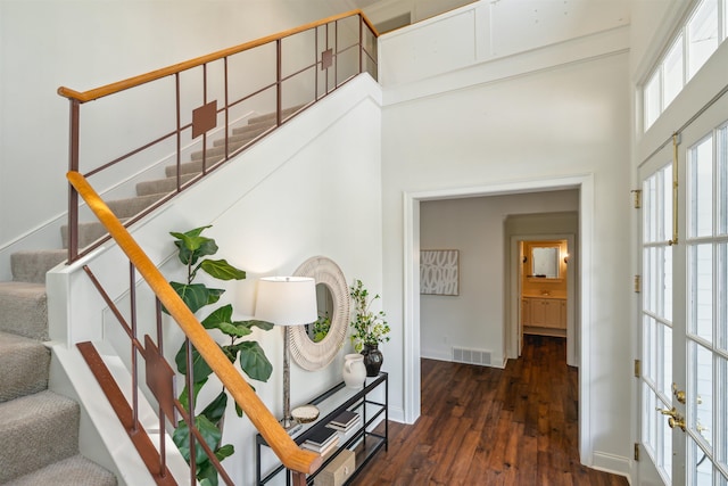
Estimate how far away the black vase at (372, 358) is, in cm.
305.7
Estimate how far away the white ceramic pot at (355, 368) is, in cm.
278.9
